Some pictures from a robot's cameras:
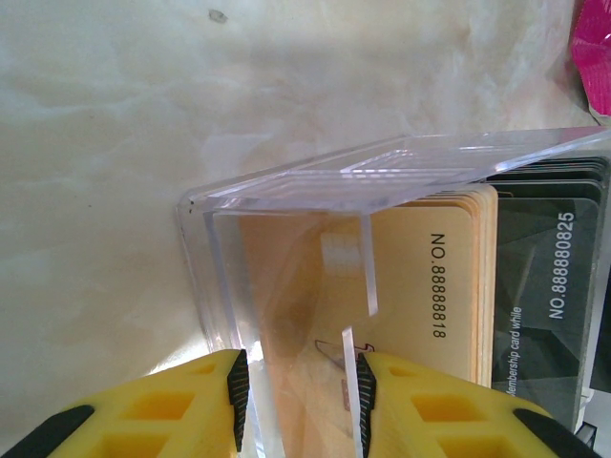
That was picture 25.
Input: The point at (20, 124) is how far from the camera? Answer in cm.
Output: 7.1 cm
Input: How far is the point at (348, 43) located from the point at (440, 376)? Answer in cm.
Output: 10.1 cm
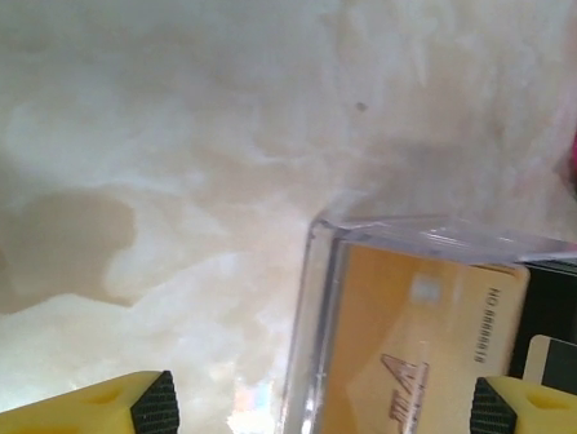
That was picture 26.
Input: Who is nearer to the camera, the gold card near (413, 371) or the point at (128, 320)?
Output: the point at (128, 320)
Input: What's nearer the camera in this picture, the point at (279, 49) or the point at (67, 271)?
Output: the point at (67, 271)
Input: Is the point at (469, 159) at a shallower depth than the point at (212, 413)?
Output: no
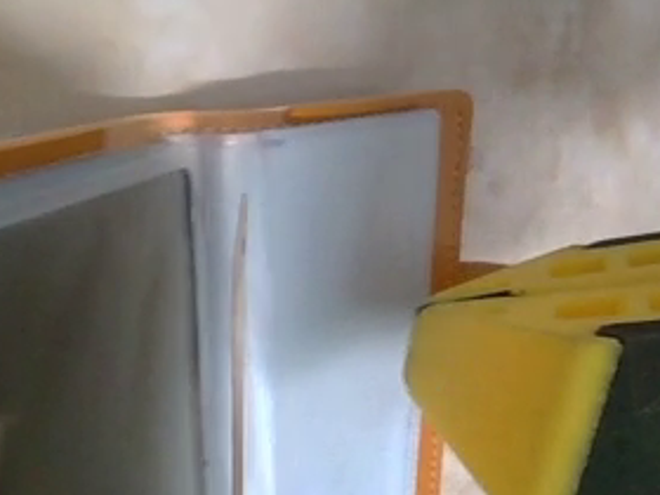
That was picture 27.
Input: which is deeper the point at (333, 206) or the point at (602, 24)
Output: the point at (602, 24)
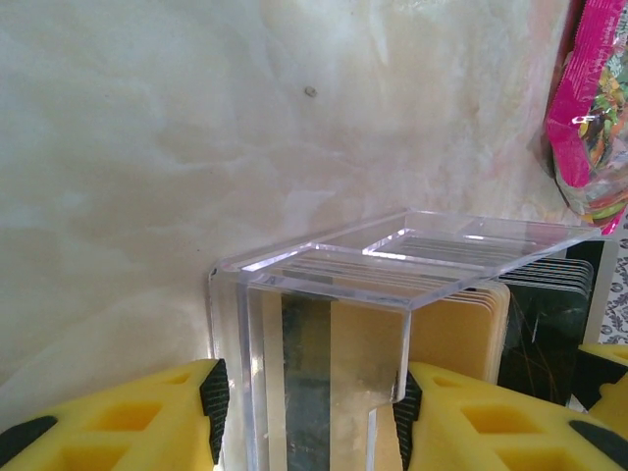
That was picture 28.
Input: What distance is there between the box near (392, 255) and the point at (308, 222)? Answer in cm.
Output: 2.7 cm
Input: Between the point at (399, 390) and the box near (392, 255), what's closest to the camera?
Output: the point at (399, 390)
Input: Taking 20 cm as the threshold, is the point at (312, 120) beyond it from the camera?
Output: no
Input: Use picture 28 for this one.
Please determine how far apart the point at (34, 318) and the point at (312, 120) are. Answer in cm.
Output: 8.3 cm
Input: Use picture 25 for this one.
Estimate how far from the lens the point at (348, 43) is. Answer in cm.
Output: 12.0 cm
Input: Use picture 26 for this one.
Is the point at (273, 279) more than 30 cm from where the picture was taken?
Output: no
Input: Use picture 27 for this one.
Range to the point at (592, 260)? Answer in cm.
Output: 16.7 cm
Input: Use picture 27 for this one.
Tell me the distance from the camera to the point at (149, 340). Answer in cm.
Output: 13.3 cm
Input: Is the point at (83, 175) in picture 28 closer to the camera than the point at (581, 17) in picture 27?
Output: yes
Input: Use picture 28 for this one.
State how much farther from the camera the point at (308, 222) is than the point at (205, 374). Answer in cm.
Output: 3.8 cm
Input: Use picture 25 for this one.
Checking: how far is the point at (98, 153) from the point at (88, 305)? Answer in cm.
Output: 3.4 cm
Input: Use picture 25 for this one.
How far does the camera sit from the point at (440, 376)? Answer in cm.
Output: 7.5 cm
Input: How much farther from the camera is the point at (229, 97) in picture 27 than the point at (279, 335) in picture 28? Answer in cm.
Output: 6.1 cm
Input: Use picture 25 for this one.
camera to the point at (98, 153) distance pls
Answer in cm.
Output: 8.0 cm
